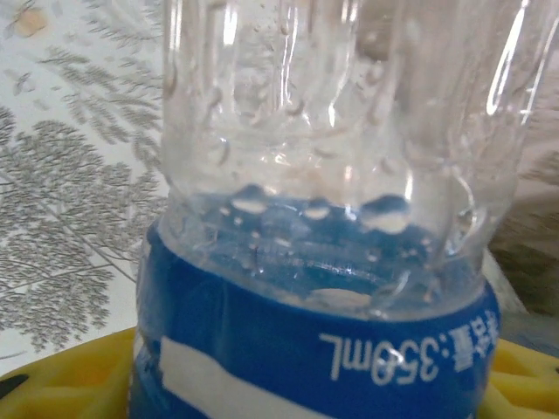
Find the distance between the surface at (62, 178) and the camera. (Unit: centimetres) about 17.9 cm
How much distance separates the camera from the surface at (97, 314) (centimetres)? about 18.2 cm
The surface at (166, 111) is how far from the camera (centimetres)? about 21.5 cm
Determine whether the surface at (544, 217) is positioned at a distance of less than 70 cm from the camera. yep
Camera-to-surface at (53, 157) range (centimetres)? about 17.8 cm
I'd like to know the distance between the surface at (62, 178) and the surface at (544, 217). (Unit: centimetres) about 44.9 cm
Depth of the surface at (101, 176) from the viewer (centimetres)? about 19.0 cm
